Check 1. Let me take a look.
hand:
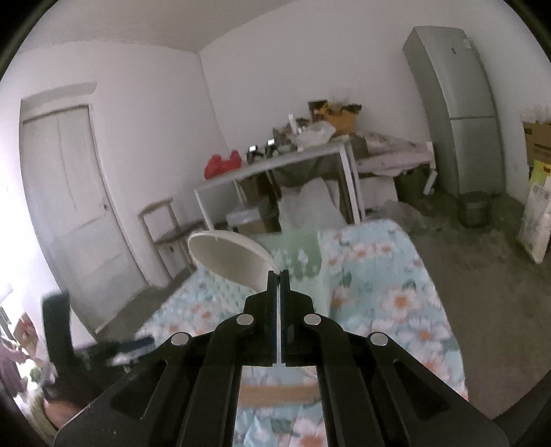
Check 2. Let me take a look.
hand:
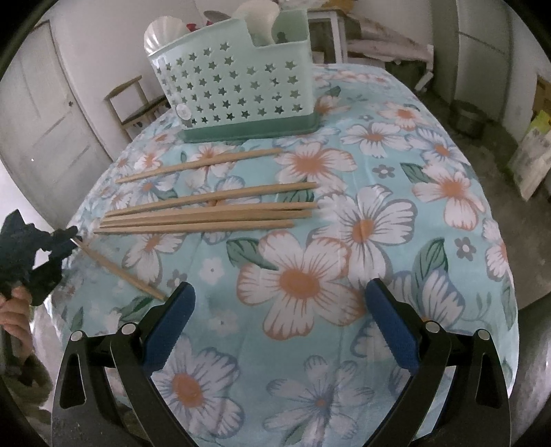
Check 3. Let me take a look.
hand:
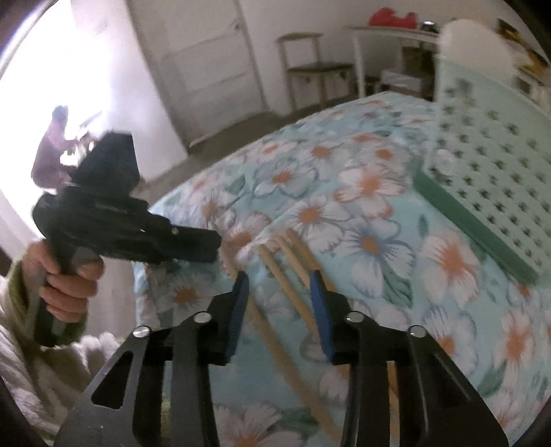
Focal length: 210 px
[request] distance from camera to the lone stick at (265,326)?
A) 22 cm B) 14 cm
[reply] B
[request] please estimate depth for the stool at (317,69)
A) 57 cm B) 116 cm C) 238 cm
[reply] B
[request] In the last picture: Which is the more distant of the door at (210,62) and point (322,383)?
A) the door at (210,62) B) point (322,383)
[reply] A
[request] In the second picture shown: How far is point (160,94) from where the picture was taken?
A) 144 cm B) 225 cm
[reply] A
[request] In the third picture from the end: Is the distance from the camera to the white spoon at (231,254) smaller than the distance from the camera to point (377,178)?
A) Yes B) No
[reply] A
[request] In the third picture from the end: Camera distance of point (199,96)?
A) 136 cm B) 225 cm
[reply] B
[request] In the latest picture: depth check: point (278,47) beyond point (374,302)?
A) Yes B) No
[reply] A
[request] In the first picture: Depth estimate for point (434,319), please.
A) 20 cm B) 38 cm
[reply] A
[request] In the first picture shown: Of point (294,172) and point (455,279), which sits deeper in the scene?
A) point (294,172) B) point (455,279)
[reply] A
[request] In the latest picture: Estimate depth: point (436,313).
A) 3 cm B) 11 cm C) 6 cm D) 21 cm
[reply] B
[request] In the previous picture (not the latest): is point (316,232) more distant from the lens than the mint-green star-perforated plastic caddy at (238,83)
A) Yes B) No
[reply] B
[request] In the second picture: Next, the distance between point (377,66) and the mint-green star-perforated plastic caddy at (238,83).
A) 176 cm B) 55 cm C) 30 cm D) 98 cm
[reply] A
